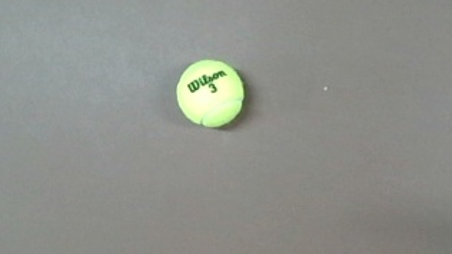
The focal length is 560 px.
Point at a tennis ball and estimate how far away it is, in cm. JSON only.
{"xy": [210, 89], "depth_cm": 56.5}
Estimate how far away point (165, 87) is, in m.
0.617
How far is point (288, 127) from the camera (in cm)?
62.1
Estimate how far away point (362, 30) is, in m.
0.605
